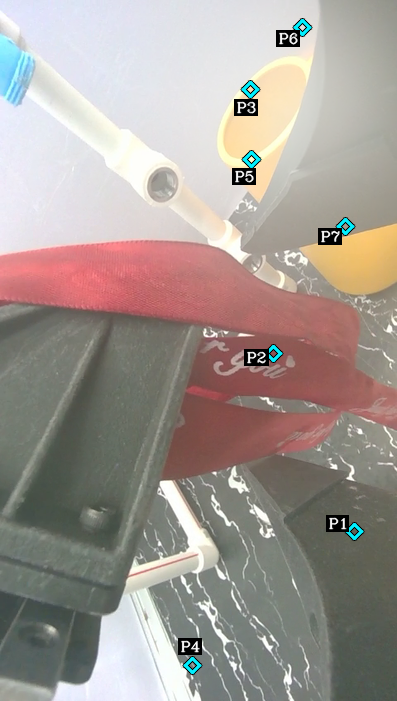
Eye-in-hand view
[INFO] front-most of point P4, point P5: point P5
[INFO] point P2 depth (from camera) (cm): 10.3
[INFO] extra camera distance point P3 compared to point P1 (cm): 21.2
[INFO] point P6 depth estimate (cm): 53.6
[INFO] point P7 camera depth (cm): 11.7
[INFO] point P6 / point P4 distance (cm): 95.8
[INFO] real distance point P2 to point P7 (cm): 5.1
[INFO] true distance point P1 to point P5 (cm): 26.9
